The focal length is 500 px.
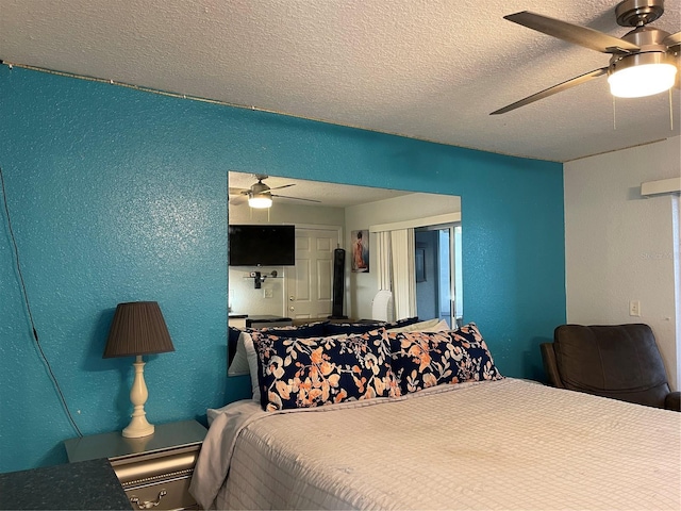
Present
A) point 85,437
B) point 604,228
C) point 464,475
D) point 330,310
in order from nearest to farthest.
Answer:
point 464,475
point 85,437
point 330,310
point 604,228

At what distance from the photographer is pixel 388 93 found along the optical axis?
8.27 feet

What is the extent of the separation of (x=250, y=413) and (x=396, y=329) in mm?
1196

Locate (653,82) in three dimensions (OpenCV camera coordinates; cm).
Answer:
(106, -58, 170)

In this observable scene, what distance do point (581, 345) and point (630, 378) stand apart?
0.36 meters

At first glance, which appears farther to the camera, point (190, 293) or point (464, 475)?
point (190, 293)

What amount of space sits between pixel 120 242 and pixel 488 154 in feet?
8.58

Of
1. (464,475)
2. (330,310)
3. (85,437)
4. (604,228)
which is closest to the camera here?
(464,475)

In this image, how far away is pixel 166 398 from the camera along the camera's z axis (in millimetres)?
2475

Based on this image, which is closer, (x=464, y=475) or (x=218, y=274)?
(x=464, y=475)

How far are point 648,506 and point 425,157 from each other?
245cm

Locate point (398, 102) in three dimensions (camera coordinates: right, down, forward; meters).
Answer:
(0.31, -0.81, 2.66)

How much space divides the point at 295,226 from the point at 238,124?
2.14ft

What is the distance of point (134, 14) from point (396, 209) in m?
1.94

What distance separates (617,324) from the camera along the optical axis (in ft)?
12.4

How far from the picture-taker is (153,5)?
1.71 metres

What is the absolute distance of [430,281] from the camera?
11.3 feet

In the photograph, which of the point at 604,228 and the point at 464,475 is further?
the point at 604,228

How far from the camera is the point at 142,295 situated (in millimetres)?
2426

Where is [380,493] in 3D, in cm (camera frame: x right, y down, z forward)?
(12, 70, 148)

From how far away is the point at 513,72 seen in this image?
90.0 inches

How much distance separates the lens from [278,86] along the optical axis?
7.99 feet

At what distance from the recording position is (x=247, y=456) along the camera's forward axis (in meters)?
2.08
